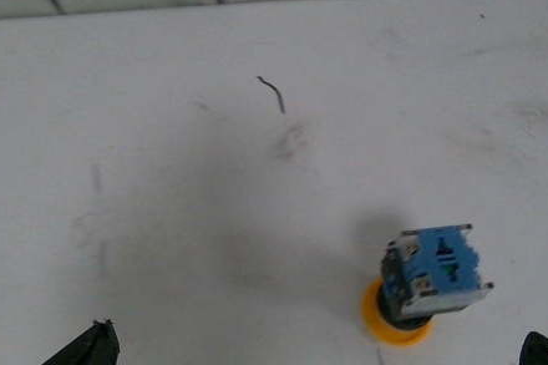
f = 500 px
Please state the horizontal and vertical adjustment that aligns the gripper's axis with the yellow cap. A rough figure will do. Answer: right by 0.05m, then down by 0.11m
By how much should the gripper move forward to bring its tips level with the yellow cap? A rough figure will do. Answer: 0.12m
